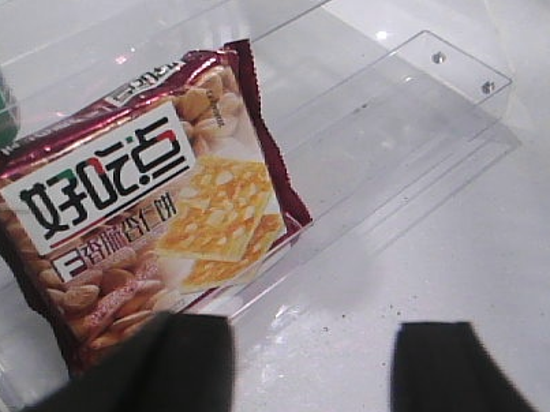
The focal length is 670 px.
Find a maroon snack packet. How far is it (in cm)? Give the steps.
Pixel: (152, 201)
Endpoints: (16, 274), (271, 135)
Span in the image = sqrt((271 - 16)^2 + (274 - 135)^2) = 290 px
True span: about 13.6 cm
Depth = focal length * true span / span in the image = 670 * 13.6 / 290 = 31.4 cm
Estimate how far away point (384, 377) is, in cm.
34.5
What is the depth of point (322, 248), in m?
0.40
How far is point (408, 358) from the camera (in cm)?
10.2
